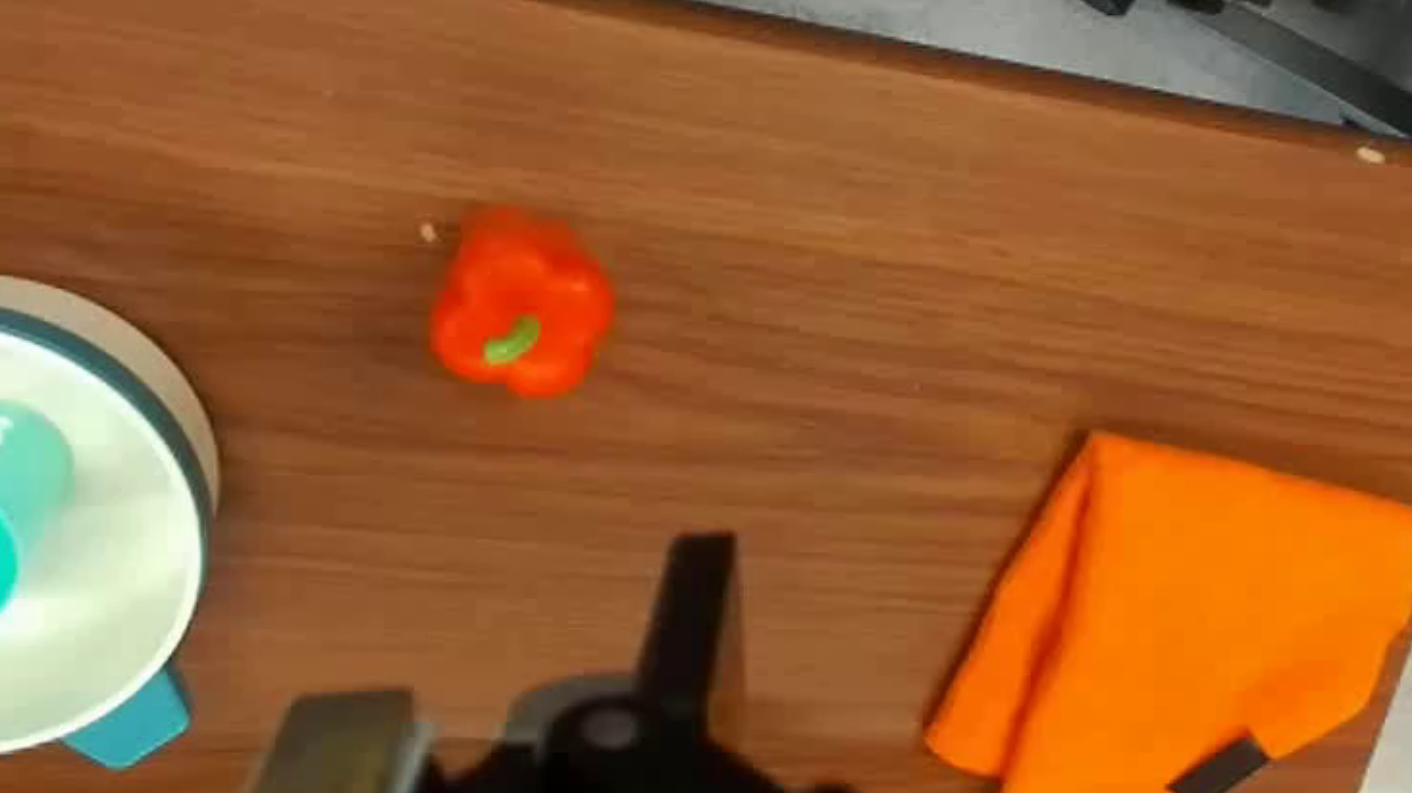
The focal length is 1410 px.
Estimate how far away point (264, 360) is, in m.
0.42
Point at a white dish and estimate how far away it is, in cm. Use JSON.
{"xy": [106, 605], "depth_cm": 41.2}
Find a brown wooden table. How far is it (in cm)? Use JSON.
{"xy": [802, 239], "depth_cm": 44.8}
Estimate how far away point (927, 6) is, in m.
1.15
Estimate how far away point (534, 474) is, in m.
0.46
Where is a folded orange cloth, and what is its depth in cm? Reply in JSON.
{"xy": [1224, 605], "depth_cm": 51.1}
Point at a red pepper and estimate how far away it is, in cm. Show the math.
Location: (521, 306)
Edges: (443, 279), (608, 332)
Size in the image = sqrt((608 - 443)^2 + (332 - 279)^2) = 173 px
Physical size ≈ 4.6 cm
Depth = focal length * physical size / size in the image = 1410 * 4.6 / 173 = 37.5 cm
